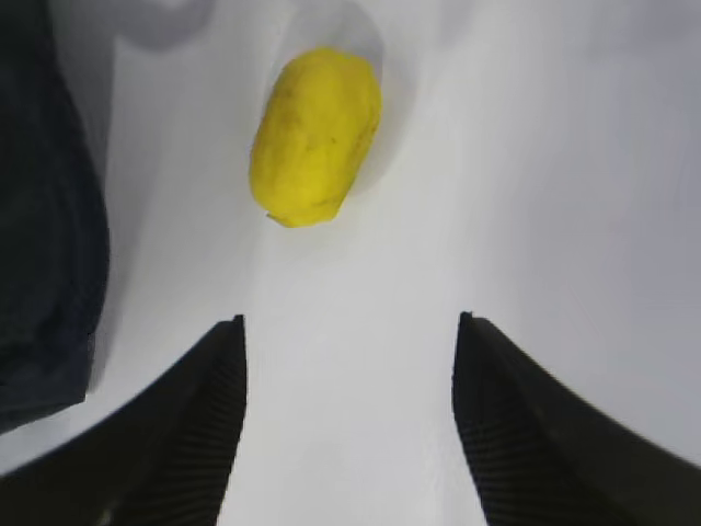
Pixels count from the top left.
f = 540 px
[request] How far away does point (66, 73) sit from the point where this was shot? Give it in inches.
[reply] approx. 9.7 in
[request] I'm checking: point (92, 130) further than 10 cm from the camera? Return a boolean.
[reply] true
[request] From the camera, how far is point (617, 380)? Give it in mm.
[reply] approx. 236 mm
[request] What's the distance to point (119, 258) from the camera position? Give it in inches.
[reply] approx. 10.4 in
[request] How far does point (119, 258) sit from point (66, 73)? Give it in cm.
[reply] approx. 8.7 cm
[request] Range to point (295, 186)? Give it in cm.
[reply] approx. 19.2 cm
